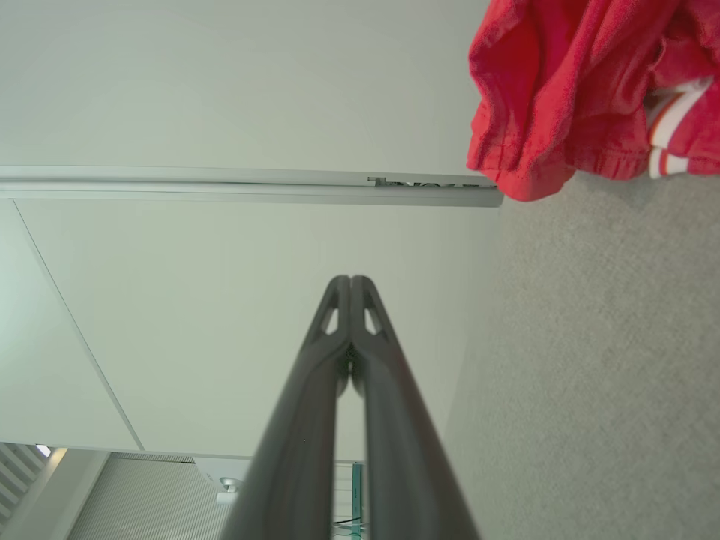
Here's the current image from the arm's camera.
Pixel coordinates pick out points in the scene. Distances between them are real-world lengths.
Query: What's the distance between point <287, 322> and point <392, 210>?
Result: 40.0 cm.
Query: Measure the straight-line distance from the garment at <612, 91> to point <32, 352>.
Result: 138.9 cm.
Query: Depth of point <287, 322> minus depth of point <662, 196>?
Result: 76.6 cm.
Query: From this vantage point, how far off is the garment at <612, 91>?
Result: 14.6 cm.
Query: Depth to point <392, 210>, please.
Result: 75.8 cm.
